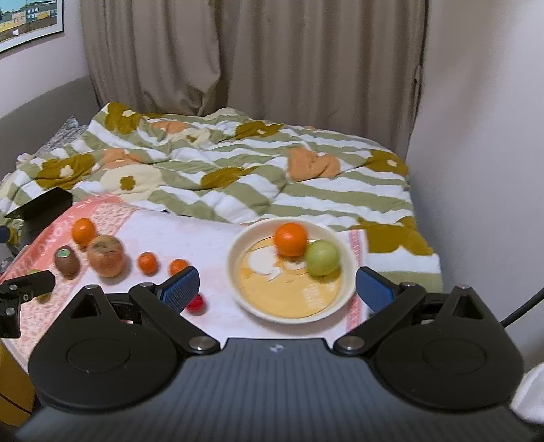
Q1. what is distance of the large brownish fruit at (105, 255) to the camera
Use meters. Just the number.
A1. 0.328

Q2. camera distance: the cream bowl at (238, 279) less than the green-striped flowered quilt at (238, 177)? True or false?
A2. True.

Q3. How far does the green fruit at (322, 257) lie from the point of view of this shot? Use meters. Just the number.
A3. 0.363

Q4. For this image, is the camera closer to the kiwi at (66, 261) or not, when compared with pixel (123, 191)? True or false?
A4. True.

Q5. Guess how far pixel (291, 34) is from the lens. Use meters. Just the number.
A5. 1.132

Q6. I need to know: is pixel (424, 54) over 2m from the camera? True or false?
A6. False.

